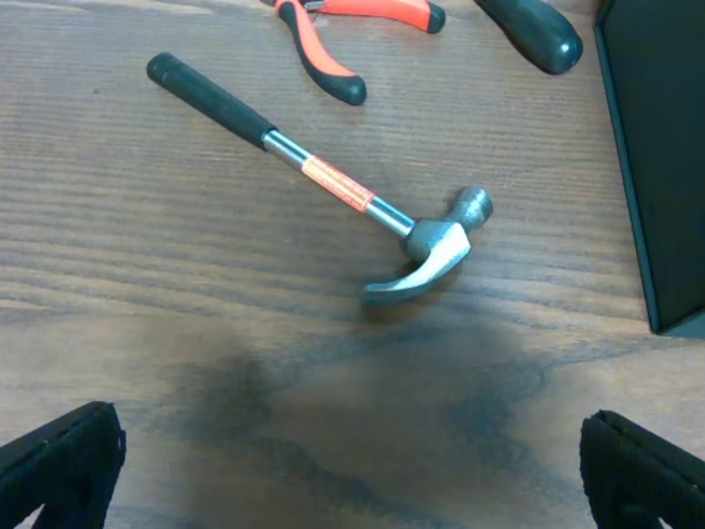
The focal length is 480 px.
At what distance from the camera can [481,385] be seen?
17.3 centimetres

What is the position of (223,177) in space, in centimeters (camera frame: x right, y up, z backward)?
(-5.8, 4.0, -21.6)

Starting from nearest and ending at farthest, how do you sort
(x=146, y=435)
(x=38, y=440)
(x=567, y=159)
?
(x=38, y=440) → (x=146, y=435) → (x=567, y=159)

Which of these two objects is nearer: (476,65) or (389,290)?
(389,290)

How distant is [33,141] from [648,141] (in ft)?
0.917

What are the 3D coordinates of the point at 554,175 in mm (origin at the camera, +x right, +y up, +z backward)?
(91, 40, -214)

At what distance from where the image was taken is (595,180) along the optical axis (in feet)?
0.698

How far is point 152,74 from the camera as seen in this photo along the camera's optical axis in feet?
0.783

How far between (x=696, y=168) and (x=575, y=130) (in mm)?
70

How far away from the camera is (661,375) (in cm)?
17.3

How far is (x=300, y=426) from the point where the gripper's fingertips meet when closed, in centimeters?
7.8

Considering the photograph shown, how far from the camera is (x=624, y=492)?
81mm

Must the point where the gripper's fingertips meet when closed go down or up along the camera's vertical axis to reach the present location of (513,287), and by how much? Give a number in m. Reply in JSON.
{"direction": "up", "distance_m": 0.025}

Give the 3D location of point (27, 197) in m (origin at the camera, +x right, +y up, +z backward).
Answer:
(-0.146, 0.030, -0.213)

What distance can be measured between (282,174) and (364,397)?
10.6 cm

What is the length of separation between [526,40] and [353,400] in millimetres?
201

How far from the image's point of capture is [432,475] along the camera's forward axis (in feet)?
0.524

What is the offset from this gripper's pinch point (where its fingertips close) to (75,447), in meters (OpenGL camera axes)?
(-0.047, 0.003, 0.015)

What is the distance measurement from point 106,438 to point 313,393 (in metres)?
0.090

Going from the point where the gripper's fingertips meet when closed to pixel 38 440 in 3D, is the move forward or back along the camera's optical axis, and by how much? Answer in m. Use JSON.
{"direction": "back", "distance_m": 0.021}

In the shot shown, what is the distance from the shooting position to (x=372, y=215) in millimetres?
200

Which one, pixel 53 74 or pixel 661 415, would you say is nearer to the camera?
pixel 661 415

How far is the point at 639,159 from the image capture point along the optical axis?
20.4 centimetres

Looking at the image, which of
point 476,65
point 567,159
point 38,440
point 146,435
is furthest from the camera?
point 476,65

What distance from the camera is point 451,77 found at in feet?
0.797

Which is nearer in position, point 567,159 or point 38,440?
point 38,440

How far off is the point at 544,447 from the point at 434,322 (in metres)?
0.057
